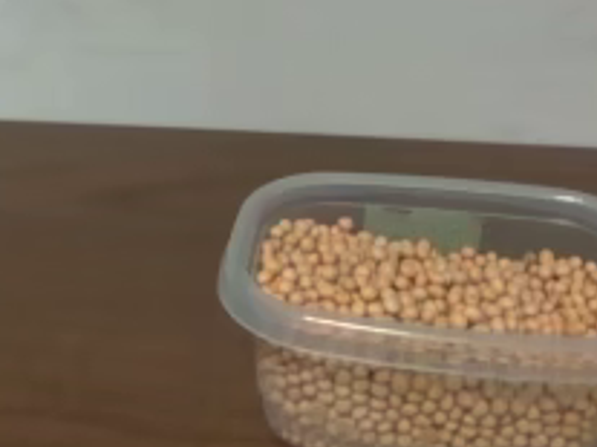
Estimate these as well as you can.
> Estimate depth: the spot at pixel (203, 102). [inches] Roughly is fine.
24 in.
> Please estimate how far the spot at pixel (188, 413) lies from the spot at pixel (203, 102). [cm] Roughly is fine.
29 cm.
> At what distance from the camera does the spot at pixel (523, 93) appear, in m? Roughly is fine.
0.61 m.
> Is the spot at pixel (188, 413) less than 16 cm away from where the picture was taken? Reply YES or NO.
NO.
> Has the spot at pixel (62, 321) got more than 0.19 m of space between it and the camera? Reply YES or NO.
YES.
